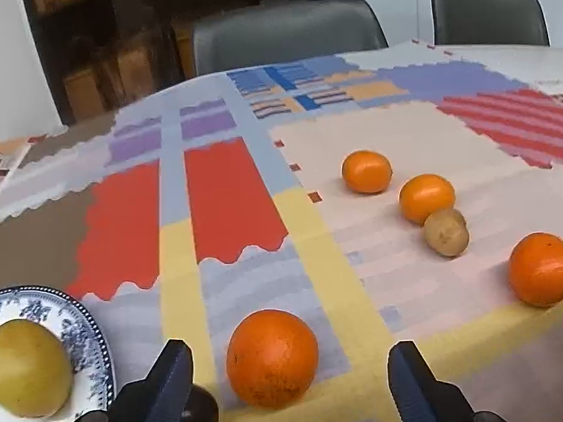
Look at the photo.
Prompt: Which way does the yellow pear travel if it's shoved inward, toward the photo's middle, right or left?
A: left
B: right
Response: B: right

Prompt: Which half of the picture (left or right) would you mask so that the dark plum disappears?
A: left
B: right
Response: A: left

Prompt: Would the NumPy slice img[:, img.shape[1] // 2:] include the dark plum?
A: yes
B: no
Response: B: no

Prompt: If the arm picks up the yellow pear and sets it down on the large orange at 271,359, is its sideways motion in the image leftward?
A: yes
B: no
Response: B: no

